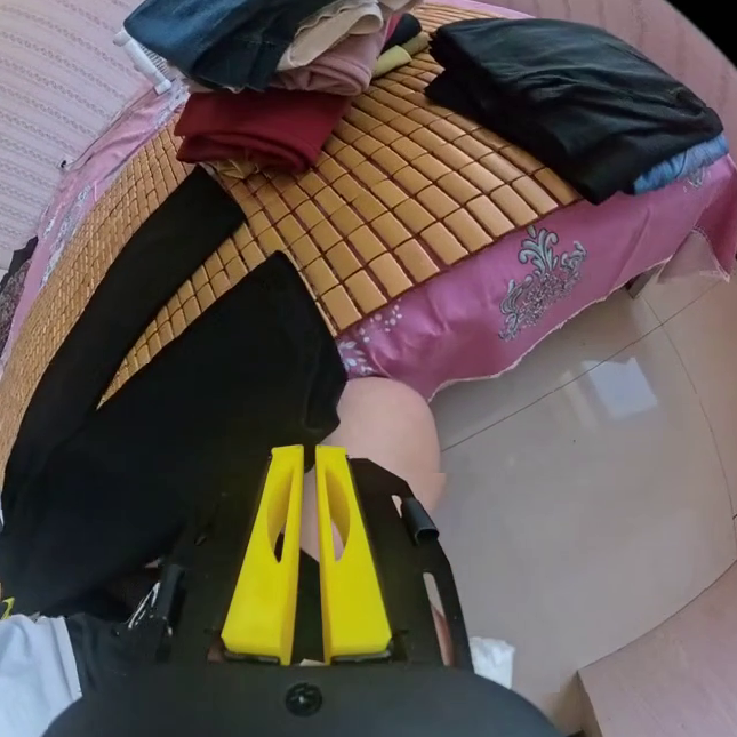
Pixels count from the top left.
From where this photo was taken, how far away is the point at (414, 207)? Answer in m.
0.29 m.
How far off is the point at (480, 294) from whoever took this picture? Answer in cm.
29 cm.
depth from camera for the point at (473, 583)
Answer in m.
0.63 m.
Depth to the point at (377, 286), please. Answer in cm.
28 cm.
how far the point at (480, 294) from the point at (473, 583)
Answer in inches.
26 in.
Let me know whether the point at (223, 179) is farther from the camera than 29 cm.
Yes.
